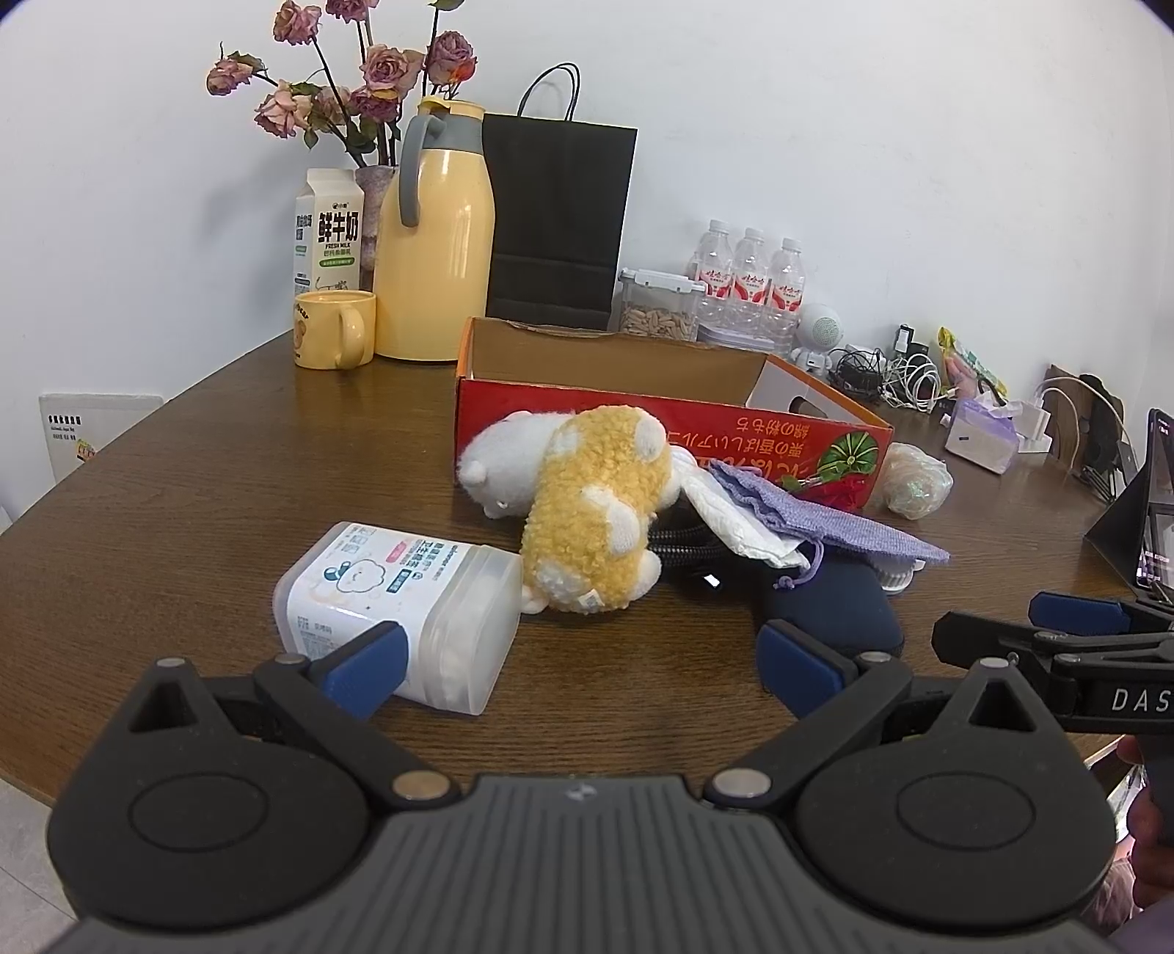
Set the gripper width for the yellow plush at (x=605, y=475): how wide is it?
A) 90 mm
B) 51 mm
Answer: B
